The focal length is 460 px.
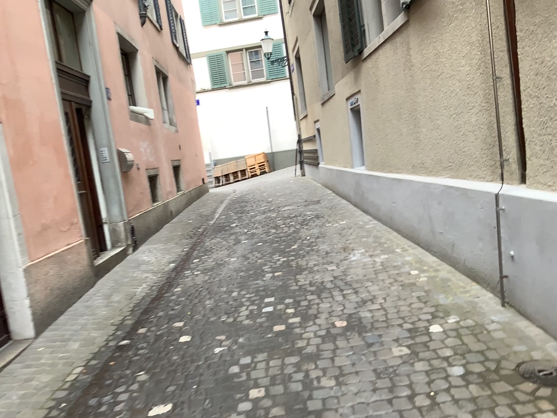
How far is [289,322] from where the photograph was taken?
3500 mm

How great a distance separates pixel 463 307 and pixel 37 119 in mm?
3986

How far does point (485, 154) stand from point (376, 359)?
5.72ft

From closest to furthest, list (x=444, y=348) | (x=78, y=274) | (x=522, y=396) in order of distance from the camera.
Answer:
(x=522, y=396), (x=444, y=348), (x=78, y=274)

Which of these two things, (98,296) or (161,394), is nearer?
(161,394)

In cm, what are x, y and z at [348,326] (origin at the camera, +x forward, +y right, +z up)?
(326, 52, -83)

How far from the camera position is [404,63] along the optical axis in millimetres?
4562

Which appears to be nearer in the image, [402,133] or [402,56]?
[402,56]

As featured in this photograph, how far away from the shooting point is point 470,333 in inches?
114

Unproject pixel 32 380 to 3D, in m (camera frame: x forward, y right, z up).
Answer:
(3.11, -1.62, -1.15)

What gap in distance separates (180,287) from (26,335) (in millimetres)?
1485

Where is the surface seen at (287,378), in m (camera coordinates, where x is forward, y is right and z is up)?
(2.71, 0.08, -0.99)

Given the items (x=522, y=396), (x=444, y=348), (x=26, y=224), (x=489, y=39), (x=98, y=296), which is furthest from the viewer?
(x=98, y=296)

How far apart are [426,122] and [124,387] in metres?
3.44

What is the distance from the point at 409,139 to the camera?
4.88 metres

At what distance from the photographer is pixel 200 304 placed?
419 centimetres

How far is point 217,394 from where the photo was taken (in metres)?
2.67

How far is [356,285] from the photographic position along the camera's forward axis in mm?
4035

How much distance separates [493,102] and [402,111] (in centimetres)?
172

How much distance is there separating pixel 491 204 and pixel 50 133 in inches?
155

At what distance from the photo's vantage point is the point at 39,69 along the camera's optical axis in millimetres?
4371

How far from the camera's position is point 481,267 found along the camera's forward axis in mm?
3674

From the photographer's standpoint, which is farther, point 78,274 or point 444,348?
point 78,274
